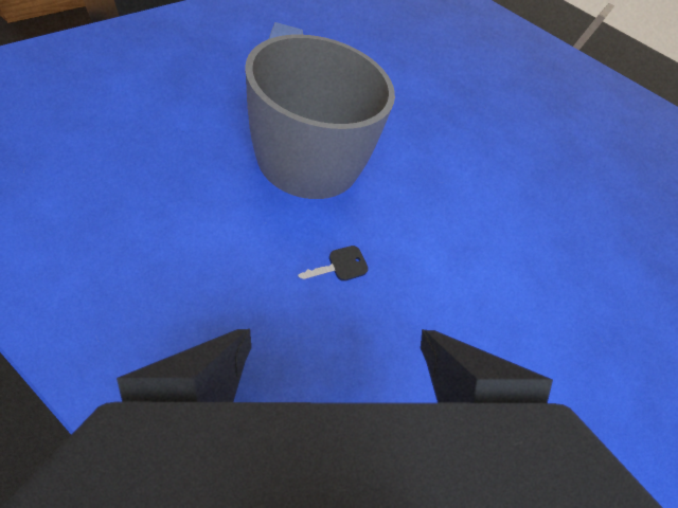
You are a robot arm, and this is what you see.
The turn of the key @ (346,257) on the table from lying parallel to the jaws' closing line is 23 degrees.
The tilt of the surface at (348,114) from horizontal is 84 degrees.
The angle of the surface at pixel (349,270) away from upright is 90 degrees.
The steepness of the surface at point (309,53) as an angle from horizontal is 90 degrees.
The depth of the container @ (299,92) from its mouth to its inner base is 7.5 cm.
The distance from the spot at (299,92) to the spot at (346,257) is 15.8 cm.
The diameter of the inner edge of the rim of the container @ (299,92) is 9.8 cm.
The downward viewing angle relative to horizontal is 58 degrees.
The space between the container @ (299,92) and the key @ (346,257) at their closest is 5.0 cm.
